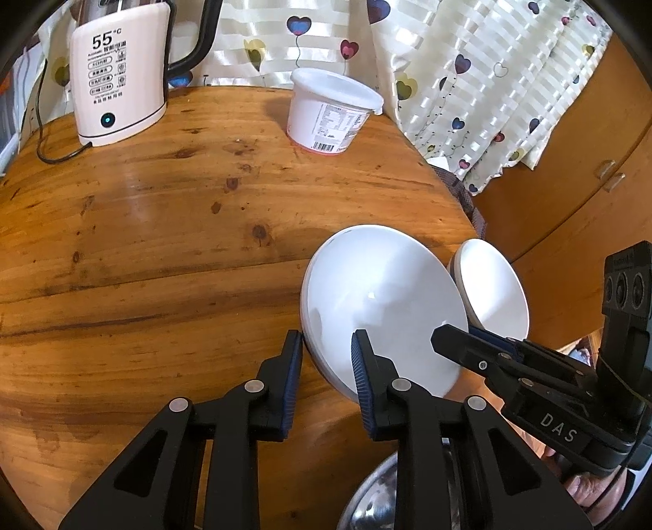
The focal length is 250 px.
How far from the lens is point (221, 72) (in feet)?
1.045

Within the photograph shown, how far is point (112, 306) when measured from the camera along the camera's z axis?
0.132 metres

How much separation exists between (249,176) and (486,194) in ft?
3.091

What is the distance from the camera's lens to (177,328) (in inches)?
5.72

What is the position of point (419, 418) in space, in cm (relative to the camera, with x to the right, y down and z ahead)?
(2.7, 4.4, 5.9)

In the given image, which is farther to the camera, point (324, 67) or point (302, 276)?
point (324, 67)

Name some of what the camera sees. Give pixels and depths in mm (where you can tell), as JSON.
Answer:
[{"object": "cream electric kettle", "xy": [118, 81]}, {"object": "round wooden table", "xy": [142, 253], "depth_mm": 160}, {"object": "white lidded tub", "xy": [330, 109], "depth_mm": 238}]

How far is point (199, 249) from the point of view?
180mm

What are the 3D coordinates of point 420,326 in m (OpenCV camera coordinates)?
(0.065, 0.042, 0.162)

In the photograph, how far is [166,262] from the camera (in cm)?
16.5

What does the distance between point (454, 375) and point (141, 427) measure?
0.664 ft

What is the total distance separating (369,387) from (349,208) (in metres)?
0.209

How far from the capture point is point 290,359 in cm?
9.4

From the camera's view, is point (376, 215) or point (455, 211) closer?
point (376, 215)

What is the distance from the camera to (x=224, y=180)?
22.4cm

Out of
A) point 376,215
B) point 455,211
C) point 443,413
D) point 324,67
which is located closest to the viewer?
point 443,413

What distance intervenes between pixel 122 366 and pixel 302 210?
8.04 inches

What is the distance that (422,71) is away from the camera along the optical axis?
0.419 meters
